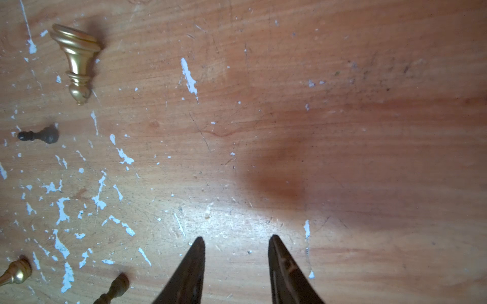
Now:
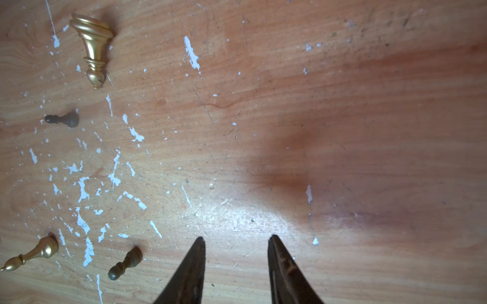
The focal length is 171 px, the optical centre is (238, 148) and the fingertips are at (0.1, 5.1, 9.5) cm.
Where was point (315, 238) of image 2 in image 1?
[311, 272]
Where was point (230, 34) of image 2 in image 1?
[231, 62]
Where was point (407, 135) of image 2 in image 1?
[403, 178]
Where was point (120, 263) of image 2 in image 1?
[105, 295]
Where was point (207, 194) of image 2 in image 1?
[202, 223]
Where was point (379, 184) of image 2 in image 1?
[375, 222]
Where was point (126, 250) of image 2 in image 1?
[111, 277]
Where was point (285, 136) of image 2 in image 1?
[285, 171]
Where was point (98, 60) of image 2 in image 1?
[82, 75]
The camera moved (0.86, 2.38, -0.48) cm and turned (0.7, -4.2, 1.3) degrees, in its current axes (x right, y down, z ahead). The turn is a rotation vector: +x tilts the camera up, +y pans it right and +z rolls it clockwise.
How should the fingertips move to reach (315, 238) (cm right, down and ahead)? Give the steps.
Match in image 1: (311, 272)
Lens distortion: small
Without the rotation = (311, 272) rotated by (-0.7, 4.2, -1.3) degrees = (330, 278)
Disparity in y = 278 - 238 = 40 px
Pixels from centre = 278 - 148 = 130 px
Depth = (focal length * move down - pixels from centre * move ahead) / disparity = (171 * 2.38 - 130 * (-0.48)) / 40 = (406.98 - (-62.4)) / 40 = 469.38 / 40 = 11.7 cm
Right of the camera ~ 5.3 cm
Down from the camera ~ 5.8 cm
From the fingertips = (right, down, depth) - fingertips = (5.3, 5.8, 11.7) - (0.1, 5.1, 9.5) = (5.2, 0.7, 2.2) cm
Between the fingers? no
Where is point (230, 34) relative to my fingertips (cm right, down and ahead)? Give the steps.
Match in image 1: (231, 62)
Lens distortion: small, but non-square pixels can throw off triangulation
Estimated depth ~ 13.2 cm
Right of the camera ~ -0.5 cm
Down from the camera ~ -8.2 cm
From the fingertips = (right, down, depth) - fingertips = (-0.5, -8.2, 13.2) - (0.1, 5.1, 9.5) = (-0.6, -13.3, 3.7) cm
Between the fingers? no
